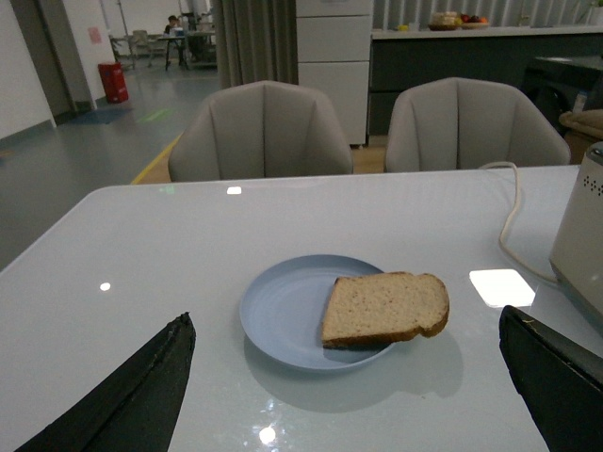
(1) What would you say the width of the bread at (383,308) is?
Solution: Around 14cm, I'd say.
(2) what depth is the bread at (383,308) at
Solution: Approximately 42cm.
